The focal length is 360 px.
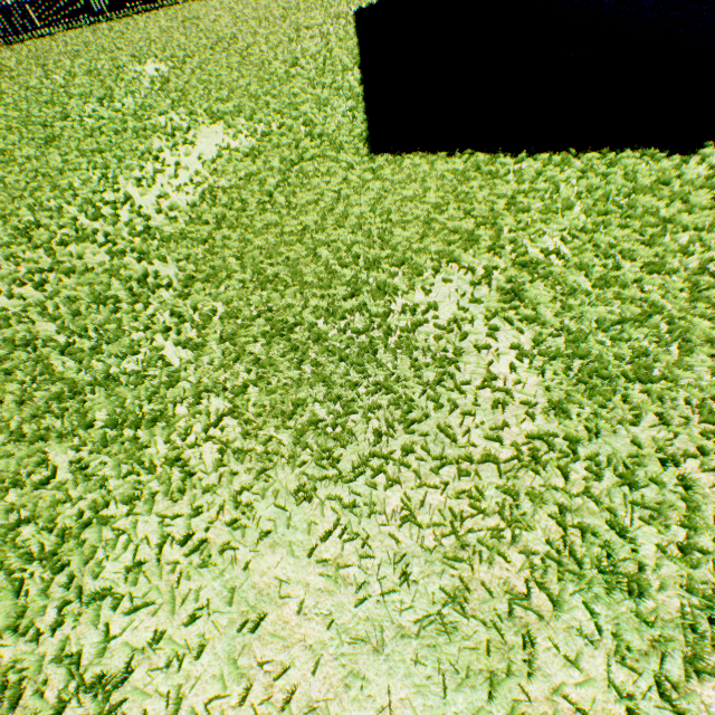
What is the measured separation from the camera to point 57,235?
4.73 m

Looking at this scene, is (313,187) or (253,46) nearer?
(313,187)

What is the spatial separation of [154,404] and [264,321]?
1104 millimetres

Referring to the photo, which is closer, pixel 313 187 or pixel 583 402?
pixel 583 402

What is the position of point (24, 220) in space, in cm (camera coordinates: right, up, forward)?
(-461, 189, 494)

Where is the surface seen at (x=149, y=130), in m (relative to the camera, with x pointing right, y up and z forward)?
(-3.83, 4.18, 6.57)

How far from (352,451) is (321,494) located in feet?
1.08

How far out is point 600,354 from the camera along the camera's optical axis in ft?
8.41

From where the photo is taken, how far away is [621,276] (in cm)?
303

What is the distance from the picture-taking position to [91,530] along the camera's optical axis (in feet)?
7.63

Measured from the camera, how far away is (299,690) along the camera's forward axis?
1.72 metres

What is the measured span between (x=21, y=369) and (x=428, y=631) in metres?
3.91

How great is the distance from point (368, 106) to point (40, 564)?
681cm

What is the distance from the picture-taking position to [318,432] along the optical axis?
8.17 feet

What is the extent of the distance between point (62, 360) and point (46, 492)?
125 centimetres

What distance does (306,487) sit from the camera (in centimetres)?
222

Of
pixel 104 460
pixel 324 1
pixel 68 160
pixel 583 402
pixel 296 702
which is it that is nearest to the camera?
pixel 296 702

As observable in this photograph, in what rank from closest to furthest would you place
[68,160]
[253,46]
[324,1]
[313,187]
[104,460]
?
[104,460], [313,187], [68,160], [253,46], [324,1]

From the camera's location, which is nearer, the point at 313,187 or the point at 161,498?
the point at 161,498

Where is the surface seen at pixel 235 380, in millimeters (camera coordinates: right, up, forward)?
(-981, -184, 2867)

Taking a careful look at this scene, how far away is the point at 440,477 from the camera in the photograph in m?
2.22

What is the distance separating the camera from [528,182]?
396 cm

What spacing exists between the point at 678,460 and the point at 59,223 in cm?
696
